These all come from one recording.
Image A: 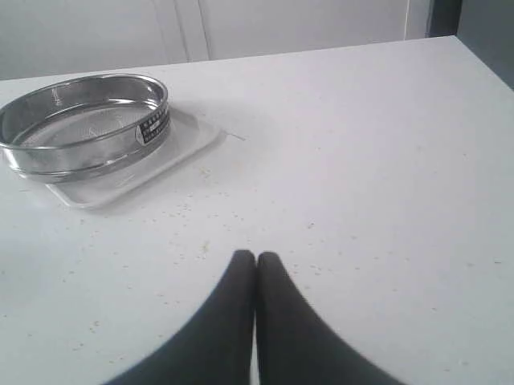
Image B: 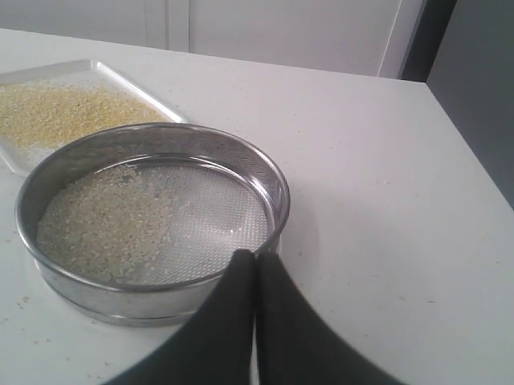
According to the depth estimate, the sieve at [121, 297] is 25.9 cm from the camera.
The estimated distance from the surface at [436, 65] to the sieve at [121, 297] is 83.6 cm.
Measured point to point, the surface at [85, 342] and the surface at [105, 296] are 3.5 cm apart.
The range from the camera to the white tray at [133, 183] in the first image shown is 43.0 cm.
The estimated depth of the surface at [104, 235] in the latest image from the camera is 33.9 cm.
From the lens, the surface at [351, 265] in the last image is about 34.4 cm away.
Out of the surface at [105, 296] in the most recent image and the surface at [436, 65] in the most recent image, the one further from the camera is the surface at [436, 65] in the most recent image.
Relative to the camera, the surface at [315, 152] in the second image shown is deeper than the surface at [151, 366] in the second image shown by 42.4 cm.
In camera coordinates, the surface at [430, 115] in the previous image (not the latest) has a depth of 47.8 cm.
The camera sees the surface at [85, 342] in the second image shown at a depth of 26.4 cm.
